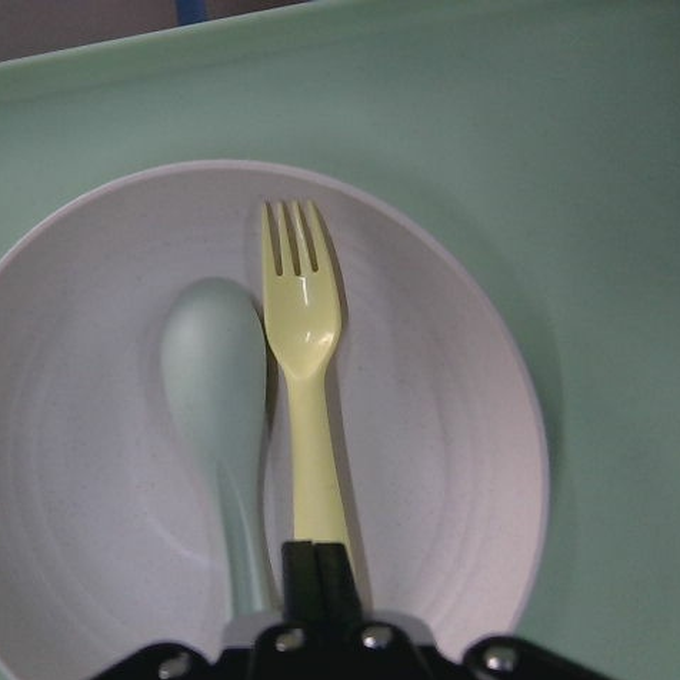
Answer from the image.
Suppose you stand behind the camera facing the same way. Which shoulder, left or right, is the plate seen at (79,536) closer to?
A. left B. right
A. left
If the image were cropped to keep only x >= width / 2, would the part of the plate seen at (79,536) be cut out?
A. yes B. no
A. yes
